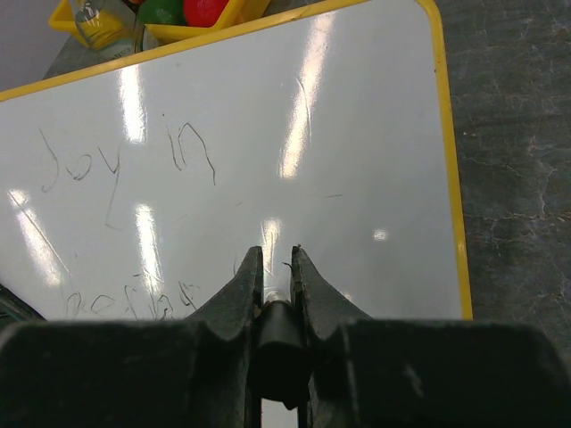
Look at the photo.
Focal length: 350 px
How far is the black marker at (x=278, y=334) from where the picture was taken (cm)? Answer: Maybe 8.0 centimeters.
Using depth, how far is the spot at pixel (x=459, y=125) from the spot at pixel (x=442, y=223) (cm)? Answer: I'd say 15.9 centimeters.
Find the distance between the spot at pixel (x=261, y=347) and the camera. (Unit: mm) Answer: Roughly 76 millimeters.
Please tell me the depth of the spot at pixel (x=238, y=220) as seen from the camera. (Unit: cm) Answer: 22.3 centimeters or so.
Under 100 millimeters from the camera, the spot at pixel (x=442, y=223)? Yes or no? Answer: No
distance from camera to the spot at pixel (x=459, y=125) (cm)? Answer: The camera is 31.4 centimeters from the spot at pixel (x=459, y=125).
